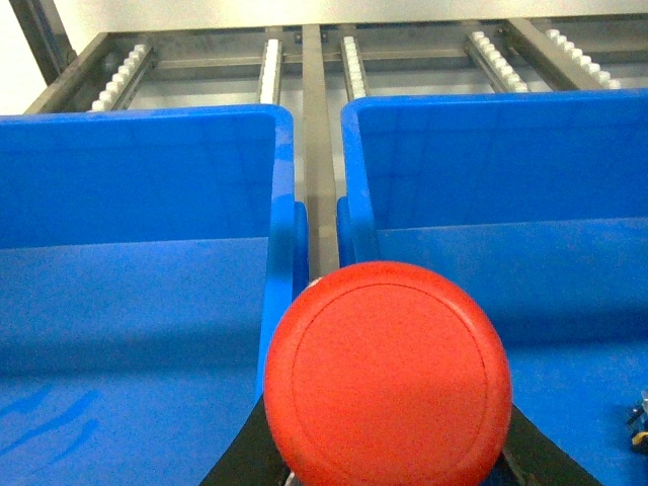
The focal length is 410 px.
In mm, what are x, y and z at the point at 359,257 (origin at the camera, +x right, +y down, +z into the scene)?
(15, 2, 242)

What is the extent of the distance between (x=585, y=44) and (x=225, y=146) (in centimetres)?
98.4

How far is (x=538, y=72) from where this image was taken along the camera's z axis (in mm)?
809

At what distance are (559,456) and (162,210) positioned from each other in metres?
0.421

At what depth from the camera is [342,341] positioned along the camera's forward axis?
0.208 ft

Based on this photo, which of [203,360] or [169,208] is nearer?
[203,360]

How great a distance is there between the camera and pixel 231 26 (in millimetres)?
897

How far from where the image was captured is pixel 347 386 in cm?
6.2

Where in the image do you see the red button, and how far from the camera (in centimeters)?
[387, 374], 6.2 centimeters

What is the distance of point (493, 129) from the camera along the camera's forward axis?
0.375 m

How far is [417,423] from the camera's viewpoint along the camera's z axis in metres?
0.060

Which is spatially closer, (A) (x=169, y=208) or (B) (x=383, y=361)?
(B) (x=383, y=361)

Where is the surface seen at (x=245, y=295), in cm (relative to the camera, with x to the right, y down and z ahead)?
(-9.0, 4.1, 41.1)

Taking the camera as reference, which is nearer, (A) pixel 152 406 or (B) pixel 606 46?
(A) pixel 152 406

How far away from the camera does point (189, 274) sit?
42.7cm

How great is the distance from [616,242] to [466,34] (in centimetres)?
68.1

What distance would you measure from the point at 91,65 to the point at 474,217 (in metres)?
0.808

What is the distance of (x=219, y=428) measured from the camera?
33.1cm
